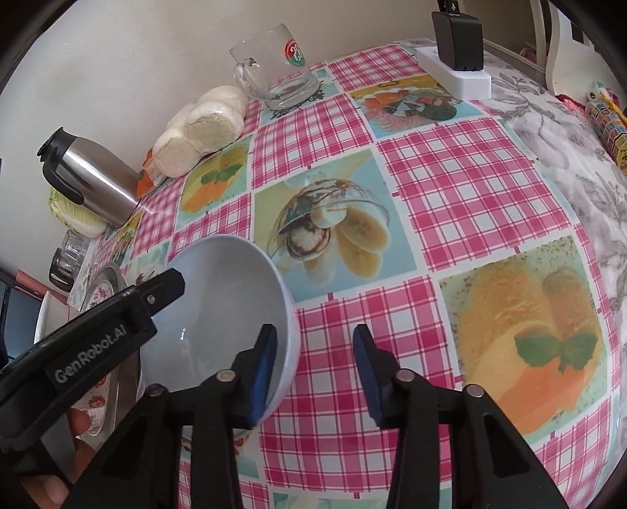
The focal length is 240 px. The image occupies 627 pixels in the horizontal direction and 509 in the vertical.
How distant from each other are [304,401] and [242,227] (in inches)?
5.99

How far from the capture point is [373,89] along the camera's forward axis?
0.717 ft

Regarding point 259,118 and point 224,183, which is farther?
point 259,118

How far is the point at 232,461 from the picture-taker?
43 millimetres

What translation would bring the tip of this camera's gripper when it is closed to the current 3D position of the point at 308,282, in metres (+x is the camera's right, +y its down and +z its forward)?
(-0.004, -0.028, 0.029)

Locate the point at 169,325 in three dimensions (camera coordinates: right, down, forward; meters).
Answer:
(-0.098, 0.038, 0.141)

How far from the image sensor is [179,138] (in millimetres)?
255

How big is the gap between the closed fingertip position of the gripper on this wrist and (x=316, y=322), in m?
0.02

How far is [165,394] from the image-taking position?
0.06 m

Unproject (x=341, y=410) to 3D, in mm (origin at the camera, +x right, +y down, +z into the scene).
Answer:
(17, 80, 119)

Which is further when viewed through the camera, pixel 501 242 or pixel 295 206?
pixel 295 206

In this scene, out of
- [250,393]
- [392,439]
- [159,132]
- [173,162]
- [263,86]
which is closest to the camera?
[250,393]

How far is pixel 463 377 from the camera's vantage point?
3.91 inches

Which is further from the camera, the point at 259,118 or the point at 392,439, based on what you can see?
the point at 259,118

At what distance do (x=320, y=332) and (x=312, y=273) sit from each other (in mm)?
40

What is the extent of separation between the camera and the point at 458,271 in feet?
0.40

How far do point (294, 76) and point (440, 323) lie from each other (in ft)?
1.04

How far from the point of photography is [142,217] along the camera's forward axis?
33.0cm

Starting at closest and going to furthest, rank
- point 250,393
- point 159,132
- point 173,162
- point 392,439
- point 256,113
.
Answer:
point 250,393, point 392,439, point 173,162, point 256,113, point 159,132

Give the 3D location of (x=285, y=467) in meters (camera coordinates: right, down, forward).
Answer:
(-0.017, 0.127, 0.114)

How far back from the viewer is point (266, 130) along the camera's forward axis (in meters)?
0.26

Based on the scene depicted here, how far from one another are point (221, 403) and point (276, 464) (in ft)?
0.34

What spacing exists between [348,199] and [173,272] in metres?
0.13

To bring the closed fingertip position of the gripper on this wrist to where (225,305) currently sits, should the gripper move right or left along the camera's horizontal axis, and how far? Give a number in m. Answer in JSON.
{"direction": "left", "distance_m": 0.056}

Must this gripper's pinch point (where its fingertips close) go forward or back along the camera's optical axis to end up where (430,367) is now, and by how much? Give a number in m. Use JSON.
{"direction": "back", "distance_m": 0.020}

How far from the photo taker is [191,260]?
140mm

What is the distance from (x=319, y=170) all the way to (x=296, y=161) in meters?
0.03
